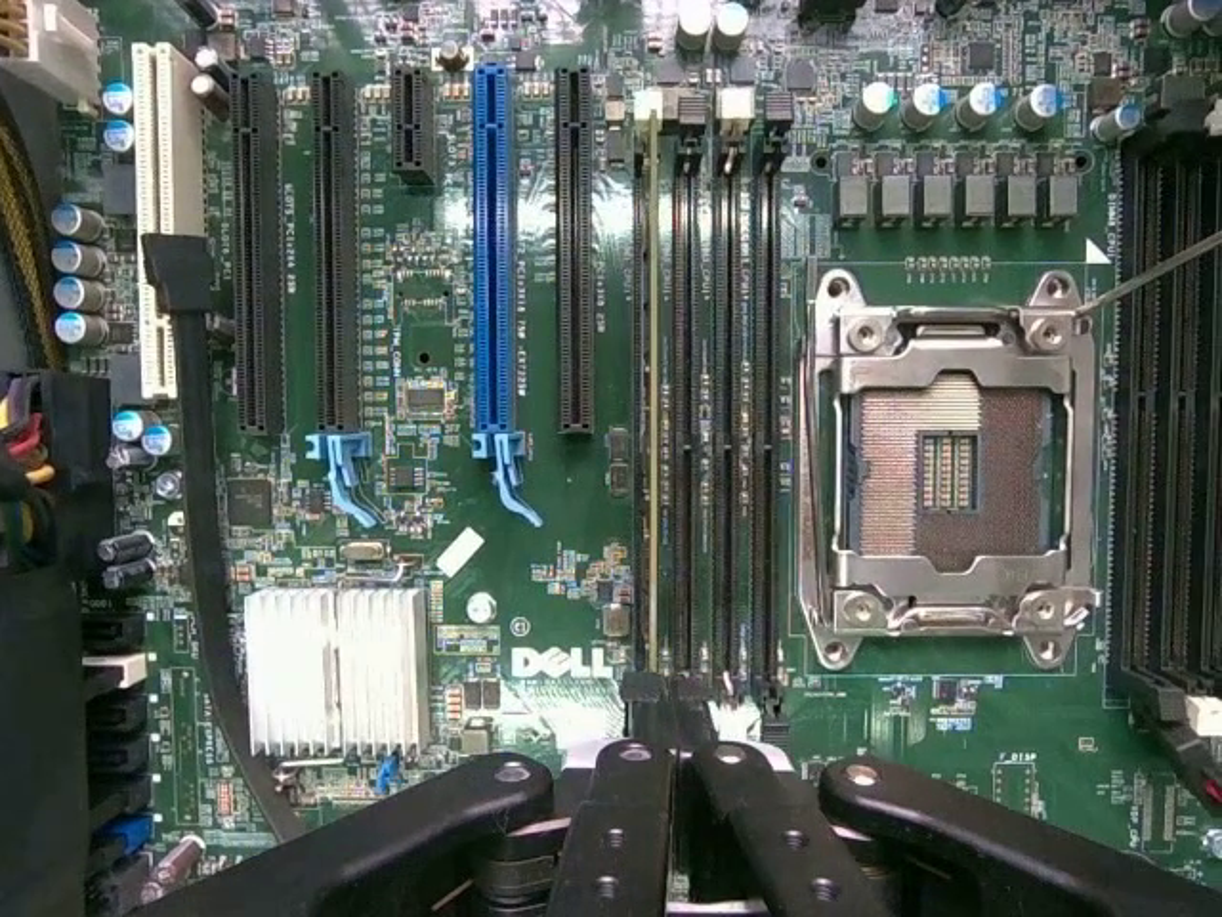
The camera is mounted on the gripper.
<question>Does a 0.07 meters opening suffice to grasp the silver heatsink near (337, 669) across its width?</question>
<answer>yes</answer>
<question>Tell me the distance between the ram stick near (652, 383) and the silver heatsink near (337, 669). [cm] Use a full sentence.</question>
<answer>The vector from the ram stick near (652, 383) to the silver heatsink near (337, 669) has a length of 10.8 centimeters.</answer>
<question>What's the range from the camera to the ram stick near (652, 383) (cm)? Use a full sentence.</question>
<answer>Relative to the camera, the ram stick near (652, 383) sits at a depth of 17.5 centimeters.</answer>
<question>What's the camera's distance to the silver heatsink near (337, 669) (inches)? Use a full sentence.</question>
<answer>The range from the camera to the silver heatsink near (337, 669) is 7.5 inches.</answer>
